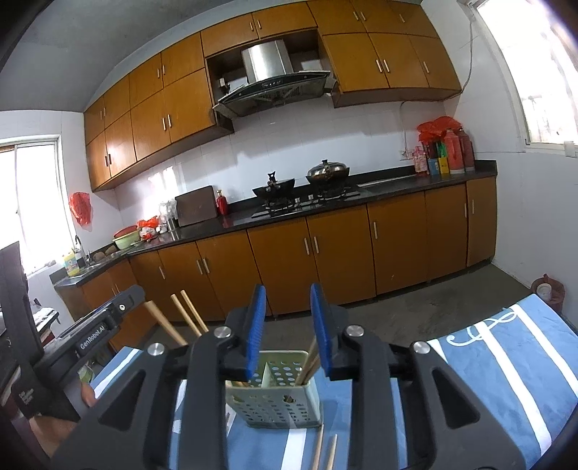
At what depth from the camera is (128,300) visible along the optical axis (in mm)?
162

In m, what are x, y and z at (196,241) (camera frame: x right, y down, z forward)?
(-0.627, 0.038, 1.437)

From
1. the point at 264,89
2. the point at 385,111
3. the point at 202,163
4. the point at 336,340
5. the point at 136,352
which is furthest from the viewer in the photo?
the point at 202,163

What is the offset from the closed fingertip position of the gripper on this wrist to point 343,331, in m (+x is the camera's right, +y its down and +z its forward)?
(0.020, 0.001, -0.050)

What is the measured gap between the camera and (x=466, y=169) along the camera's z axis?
1.308 meters

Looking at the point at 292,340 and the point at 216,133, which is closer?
the point at 292,340

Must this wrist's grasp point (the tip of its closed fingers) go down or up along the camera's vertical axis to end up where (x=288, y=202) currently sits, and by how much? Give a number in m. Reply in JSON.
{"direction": "up", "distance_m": 0.268}

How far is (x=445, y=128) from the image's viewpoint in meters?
1.329

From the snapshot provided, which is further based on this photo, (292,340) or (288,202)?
(288,202)

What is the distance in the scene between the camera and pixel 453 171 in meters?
1.357

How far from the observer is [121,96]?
52.58 inches

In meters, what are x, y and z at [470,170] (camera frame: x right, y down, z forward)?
(1.463, -0.522, 1.280)

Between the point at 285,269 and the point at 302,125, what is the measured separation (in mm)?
1182

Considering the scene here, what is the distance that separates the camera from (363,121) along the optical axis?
1641mm

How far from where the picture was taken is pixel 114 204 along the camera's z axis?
1991mm

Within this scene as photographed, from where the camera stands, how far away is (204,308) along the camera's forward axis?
160.0 centimetres

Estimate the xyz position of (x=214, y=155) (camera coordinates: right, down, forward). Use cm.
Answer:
(-66.6, -72.4, 183.1)

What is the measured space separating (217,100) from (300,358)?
175.4cm

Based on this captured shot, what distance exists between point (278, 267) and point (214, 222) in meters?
0.677

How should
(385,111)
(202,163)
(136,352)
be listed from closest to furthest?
(136,352) < (385,111) < (202,163)

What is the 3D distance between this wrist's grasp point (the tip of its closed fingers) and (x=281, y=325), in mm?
1524

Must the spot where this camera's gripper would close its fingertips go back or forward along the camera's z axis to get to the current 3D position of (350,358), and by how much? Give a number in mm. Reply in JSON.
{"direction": "back", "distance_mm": 61}

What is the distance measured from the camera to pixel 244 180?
1867 millimetres

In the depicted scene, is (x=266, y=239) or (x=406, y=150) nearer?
(x=266, y=239)

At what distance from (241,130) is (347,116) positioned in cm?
92.2

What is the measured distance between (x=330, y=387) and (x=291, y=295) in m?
1.175

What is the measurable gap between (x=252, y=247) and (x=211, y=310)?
2.125ft
